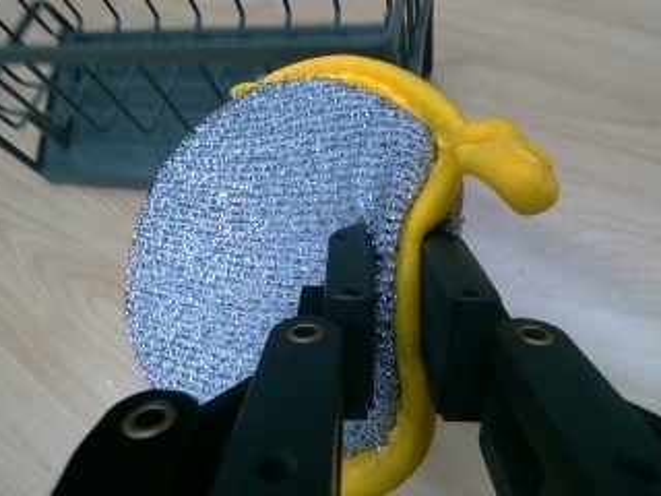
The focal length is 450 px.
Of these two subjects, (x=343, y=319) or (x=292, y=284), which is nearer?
(x=343, y=319)

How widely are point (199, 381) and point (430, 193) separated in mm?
75

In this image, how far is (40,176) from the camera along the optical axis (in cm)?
29.7

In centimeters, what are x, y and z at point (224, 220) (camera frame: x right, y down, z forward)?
(-2.7, -0.7, 11.4)

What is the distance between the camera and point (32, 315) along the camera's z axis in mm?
255

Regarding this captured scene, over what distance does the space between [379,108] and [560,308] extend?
0.141 metres

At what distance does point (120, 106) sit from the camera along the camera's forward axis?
257mm

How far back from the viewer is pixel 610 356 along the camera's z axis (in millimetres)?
178

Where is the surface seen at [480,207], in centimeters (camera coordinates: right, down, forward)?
(7.4, -2.0, 21.7)

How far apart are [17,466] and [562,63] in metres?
0.348

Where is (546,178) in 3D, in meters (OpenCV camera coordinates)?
(0.043, -0.014, 0.086)

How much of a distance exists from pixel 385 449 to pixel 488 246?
0.136 m

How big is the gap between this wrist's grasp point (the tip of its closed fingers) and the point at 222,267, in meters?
0.042

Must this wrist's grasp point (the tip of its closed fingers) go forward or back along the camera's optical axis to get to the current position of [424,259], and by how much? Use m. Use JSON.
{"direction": "back", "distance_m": 0.019}

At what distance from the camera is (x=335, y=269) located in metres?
0.082

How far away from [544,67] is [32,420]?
0.326m

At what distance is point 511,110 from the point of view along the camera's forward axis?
0.236 meters

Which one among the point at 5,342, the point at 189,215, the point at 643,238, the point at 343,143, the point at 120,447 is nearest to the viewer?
the point at 120,447

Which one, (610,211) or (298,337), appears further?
(610,211)

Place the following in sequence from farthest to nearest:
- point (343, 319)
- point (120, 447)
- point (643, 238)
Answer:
point (643, 238) → point (343, 319) → point (120, 447)

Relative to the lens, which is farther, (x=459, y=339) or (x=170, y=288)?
(x=170, y=288)

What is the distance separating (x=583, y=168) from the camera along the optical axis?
213 millimetres

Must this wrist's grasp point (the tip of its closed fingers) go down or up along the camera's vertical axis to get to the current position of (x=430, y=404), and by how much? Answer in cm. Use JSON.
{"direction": "down", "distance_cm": 2.7}

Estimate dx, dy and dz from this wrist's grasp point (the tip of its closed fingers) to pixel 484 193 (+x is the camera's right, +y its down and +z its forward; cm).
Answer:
(6.2, -3.4, 10.8)

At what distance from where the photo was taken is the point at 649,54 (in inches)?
9.08

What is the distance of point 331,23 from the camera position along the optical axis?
29.0 cm
